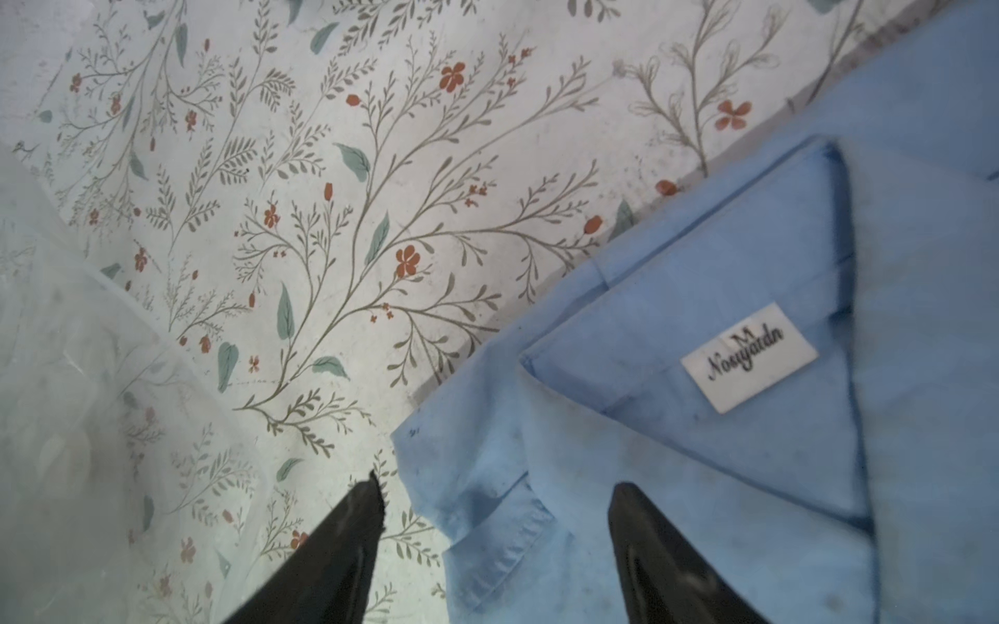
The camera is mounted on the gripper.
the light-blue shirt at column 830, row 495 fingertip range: 4.0 inches
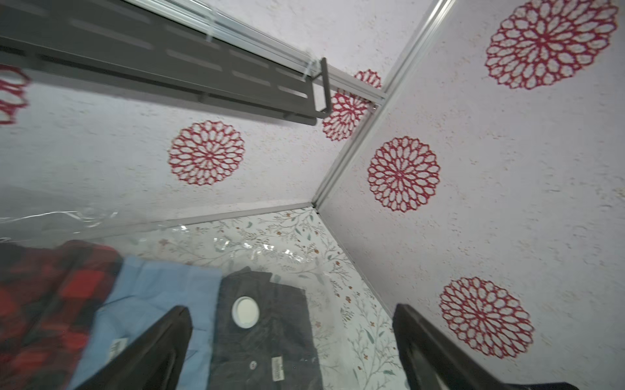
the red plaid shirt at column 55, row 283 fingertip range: 17.3 inches
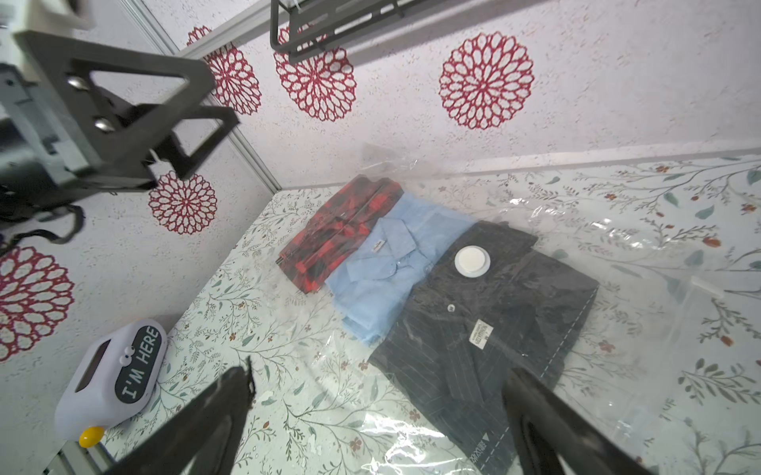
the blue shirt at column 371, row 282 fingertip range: 16.2 inches
